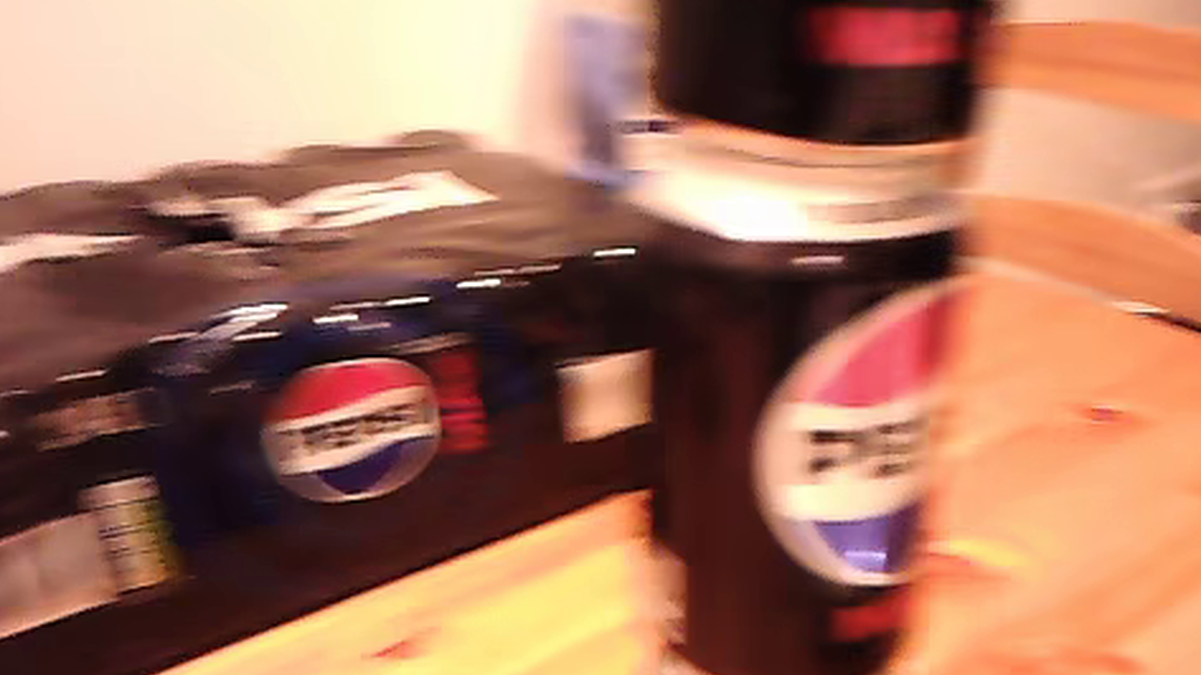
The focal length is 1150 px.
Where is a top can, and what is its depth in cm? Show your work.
Pixel: (823, 1)
Endpoints: (658, 15), (988, 15)
Apparent size = 988 − 658 = 330 px
Actual size ≈ 5.4 cm
Depth = focal length × actual size ÷ apparent size = 1150 × 5.4 ÷ 330 = 18.8 cm
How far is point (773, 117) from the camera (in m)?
0.19
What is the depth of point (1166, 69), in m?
0.82
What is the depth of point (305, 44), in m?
0.66
